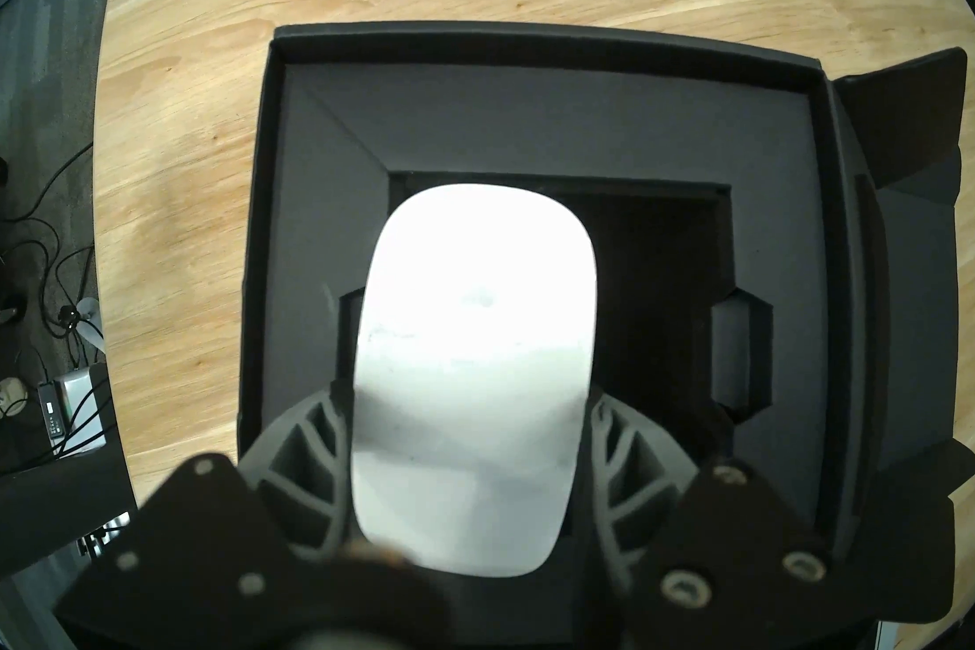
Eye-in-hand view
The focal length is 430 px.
### With y measured downward from the top of the image, whose center has the higher y number, the black recessed insert or the mouse?
(A) the mouse
(B) the black recessed insert
(A) the mouse

### Taking x to grow rightward, would the offset dx = x_centre - x_object for the black recessed insert be negative or positive?
(A) negative
(B) positive
(B) positive

### Where, right or left, would the black recessed insert be in a left-right mirrored copy of the picture?
(A) right
(B) left
(A) right

### Suppose a lens blur is added that grows stronger with distance from the camera. Which of the mouse or the black recessed insert would be more blurred?
(A) the black recessed insert
(B) the mouse
(A) the black recessed insert

### Cropping away the upper part of the picture bit by bit, which of the mouse or the black recessed insert is the last to remain?
(A) the black recessed insert
(B) the mouse
(B) the mouse

### If you set aside whichever of the black recessed insert and the mouse is farther from the camera, is the black recessed insert what remains?
(A) yes
(B) no
(B) no

